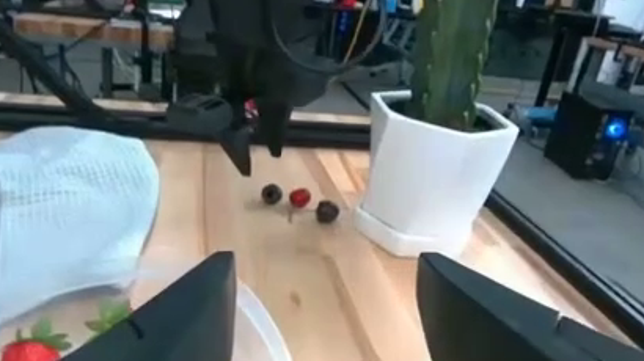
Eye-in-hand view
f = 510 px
**Quick one: depth of the spot at [204, 289]? A rough figure will do.**
8 centimeters

**Taking the spot at [434, 7] as the reference, how far behind it is the spot at [198, 187] in depth? A rough figure will do.**
12 centimeters

**If I drew a straight line from the spot at [434, 7] to the spot at [57, 322], how long would it be? A rough figure will do.**
38 centimeters

**Need to know if the spot at [57, 322] is further from the camera than the spot at [451, 151]. Return a boolean.**
false

**Now find how far the spot at [355, 267] is from the spot at [0, 168]. A rough figure will do.**
37 centimeters

**Give me the range from the camera to the spot at [355, 267]. A rough figure will do.**
46 centimeters

**From the camera, how far is the spot at [0, 168]? A rough figure will do.**
50 centimeters

